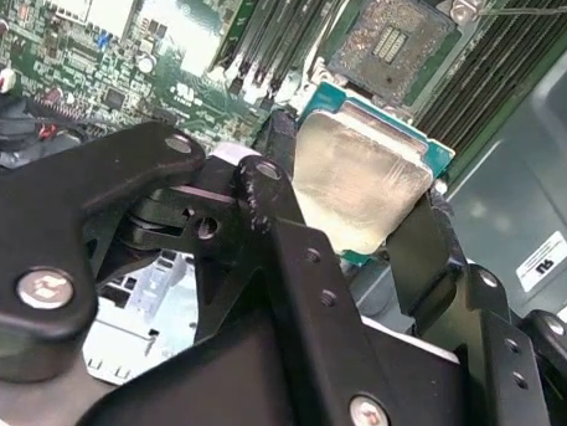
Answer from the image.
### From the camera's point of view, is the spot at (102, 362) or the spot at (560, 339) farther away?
spot at (102, 362)

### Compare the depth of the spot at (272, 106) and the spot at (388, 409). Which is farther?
spot at (272, 106)

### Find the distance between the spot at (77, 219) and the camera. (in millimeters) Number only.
75

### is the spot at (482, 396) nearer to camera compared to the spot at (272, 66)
Yes

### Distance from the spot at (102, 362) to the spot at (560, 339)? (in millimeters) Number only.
306

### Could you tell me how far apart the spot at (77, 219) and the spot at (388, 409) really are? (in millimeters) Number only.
52

